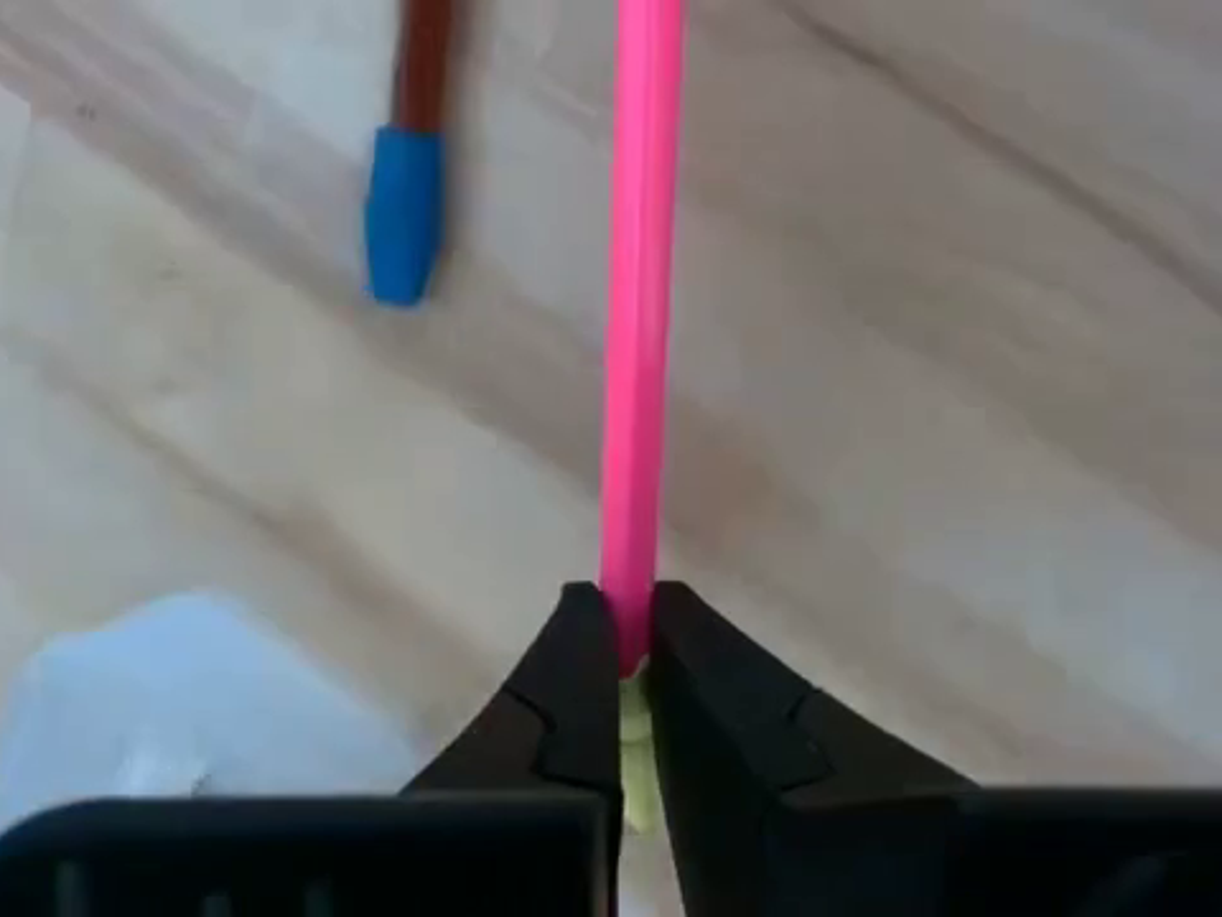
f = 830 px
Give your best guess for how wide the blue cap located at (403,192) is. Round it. 1 centimetre.
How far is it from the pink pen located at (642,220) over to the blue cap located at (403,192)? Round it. 4 centimetres.
